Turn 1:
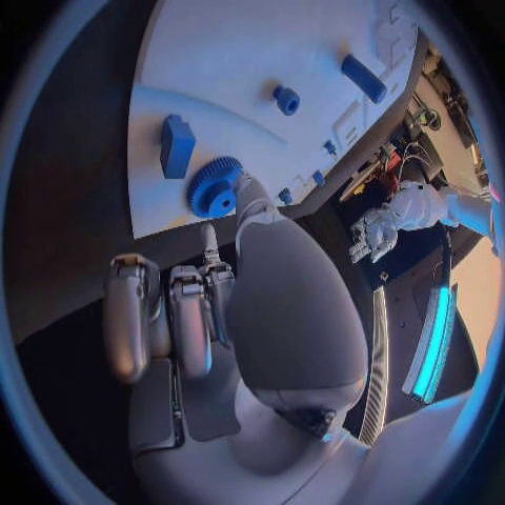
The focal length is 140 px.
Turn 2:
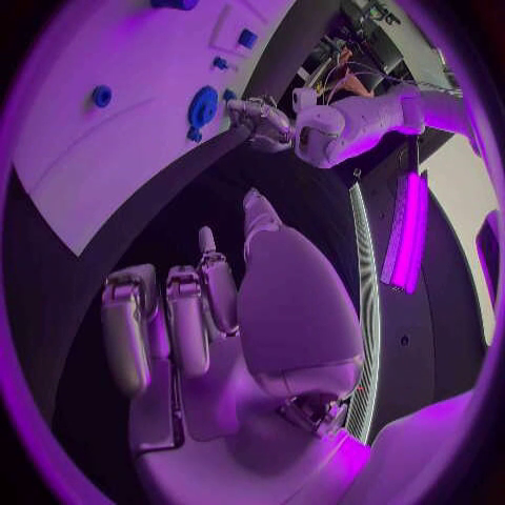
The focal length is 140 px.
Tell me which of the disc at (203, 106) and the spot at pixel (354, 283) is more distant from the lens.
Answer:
spot at pixel (354, 283)
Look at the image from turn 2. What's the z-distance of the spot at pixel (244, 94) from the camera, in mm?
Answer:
268
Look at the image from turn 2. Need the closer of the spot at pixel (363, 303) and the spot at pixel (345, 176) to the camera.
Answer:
spot at pixel (363, 303)
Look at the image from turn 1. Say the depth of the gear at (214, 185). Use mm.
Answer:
116
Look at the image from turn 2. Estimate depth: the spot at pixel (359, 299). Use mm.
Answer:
1158
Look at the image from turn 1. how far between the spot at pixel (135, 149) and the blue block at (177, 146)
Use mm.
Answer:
34
